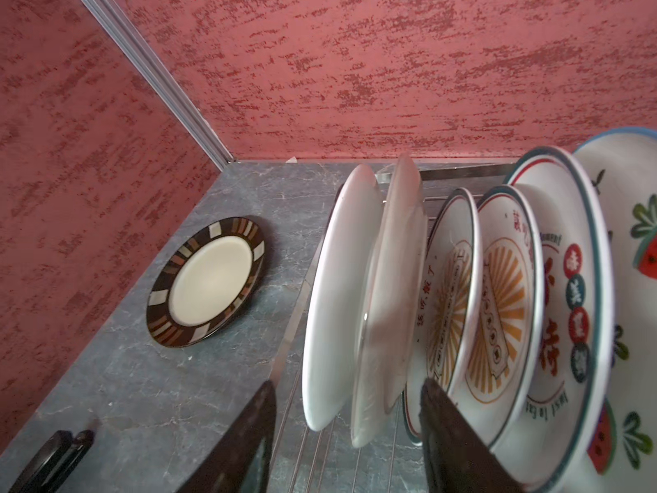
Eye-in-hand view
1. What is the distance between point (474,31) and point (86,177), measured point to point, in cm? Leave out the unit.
67.2
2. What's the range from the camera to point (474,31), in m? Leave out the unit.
0.306
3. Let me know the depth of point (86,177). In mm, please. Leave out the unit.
540
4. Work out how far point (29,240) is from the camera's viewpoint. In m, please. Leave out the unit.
0.493
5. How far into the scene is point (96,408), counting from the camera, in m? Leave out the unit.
0.439
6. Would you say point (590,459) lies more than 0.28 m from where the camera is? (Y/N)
N
